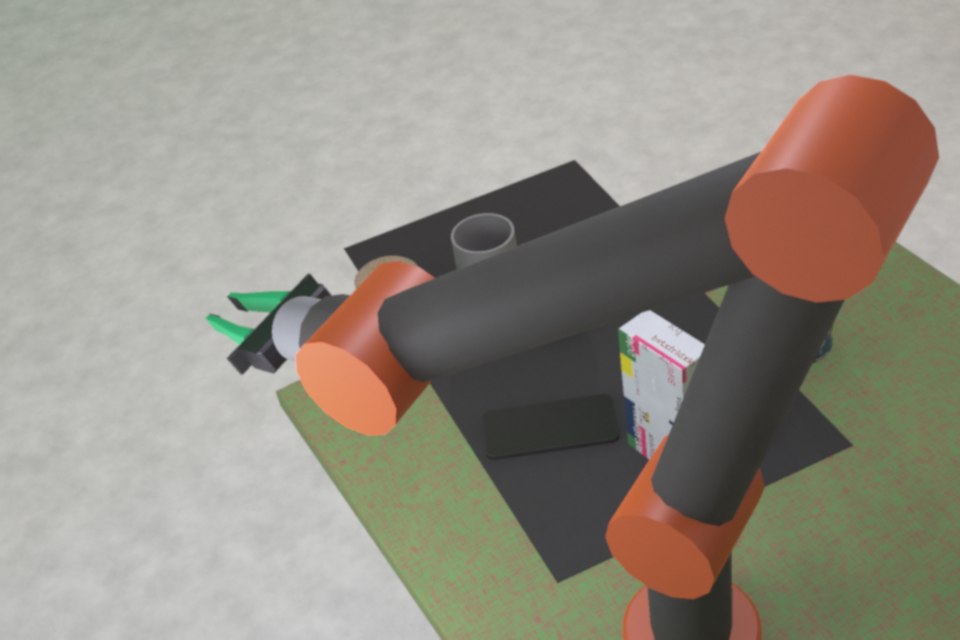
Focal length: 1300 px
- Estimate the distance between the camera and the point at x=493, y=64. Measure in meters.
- Somewhere near 3.43m.
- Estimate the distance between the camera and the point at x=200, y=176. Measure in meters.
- Somewhere near 3.22m.
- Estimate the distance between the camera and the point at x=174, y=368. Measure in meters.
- Somewhere near 2.70m.
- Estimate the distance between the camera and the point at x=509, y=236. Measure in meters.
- Somewhere near 1.55m.
